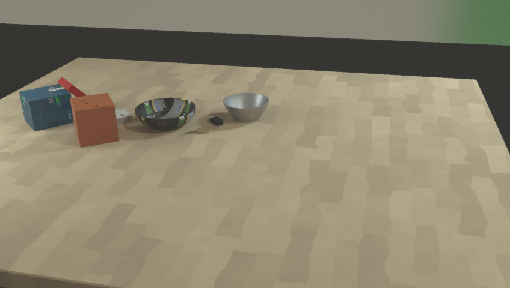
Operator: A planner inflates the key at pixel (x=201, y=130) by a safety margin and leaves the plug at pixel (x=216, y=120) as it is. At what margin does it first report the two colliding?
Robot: About 24 millimetres
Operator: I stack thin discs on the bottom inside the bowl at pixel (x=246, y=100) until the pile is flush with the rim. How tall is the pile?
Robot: About 35 millimetres
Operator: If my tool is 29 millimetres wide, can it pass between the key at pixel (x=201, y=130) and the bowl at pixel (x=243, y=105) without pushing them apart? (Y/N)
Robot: Y
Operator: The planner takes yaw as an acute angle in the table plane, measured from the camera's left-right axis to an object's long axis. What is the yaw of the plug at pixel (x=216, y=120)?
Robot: About 57°
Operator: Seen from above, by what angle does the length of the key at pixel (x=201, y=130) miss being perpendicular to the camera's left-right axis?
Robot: About 50°
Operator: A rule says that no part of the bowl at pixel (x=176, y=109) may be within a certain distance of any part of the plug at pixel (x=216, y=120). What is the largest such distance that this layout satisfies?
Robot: About 33 millimetres
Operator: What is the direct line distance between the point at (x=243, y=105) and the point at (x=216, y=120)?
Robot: About 95 millimetres
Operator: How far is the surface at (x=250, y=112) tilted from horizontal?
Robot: About 64°
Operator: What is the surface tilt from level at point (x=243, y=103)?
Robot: About 61°
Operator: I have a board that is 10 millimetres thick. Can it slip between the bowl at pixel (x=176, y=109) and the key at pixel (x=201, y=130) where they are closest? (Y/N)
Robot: Y
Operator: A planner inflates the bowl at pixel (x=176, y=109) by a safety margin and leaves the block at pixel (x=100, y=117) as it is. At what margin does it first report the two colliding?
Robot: About 45 millimetres
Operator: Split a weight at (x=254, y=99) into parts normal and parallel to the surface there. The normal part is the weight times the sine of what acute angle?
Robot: About 27°
